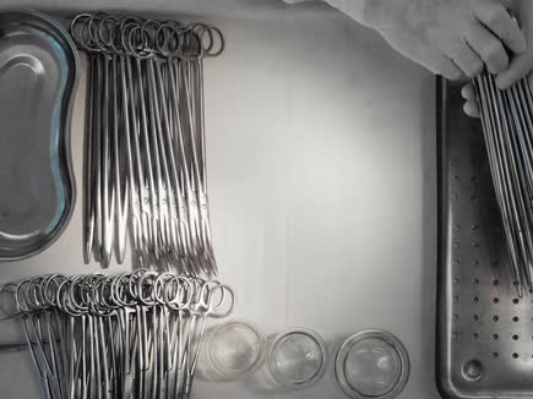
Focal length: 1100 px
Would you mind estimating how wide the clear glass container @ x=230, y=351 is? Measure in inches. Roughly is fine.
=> 3 inches
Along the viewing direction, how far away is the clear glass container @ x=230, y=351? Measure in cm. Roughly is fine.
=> 101 centimetres
